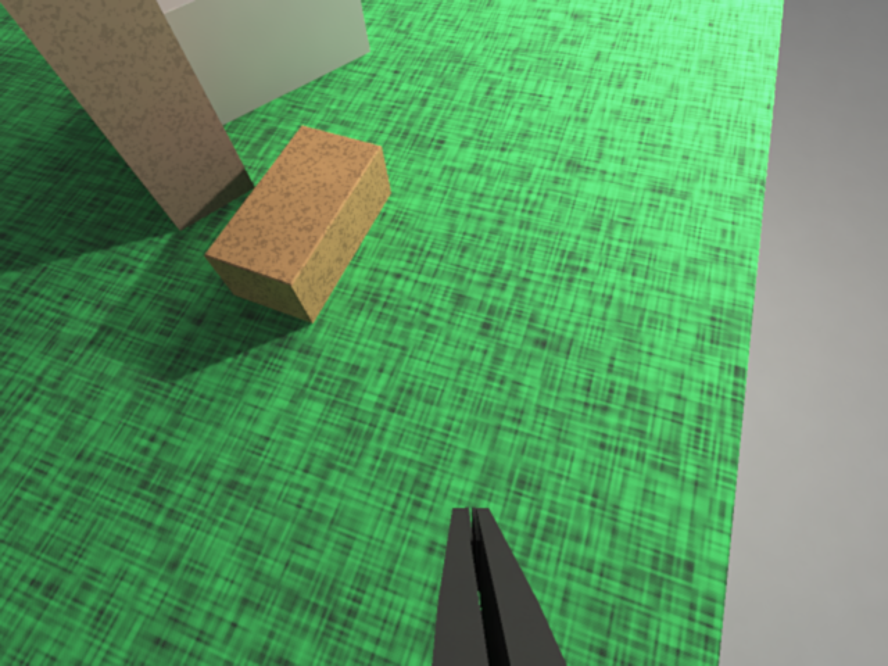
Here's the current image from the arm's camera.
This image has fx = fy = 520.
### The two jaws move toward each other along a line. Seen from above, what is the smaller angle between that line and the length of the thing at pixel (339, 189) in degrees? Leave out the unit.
68

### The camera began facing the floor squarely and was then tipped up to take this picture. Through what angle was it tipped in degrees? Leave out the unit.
28

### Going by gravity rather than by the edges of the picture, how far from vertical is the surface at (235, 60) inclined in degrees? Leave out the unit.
0

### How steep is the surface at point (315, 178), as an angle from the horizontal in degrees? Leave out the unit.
0

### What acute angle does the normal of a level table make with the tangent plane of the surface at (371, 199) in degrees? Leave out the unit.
0

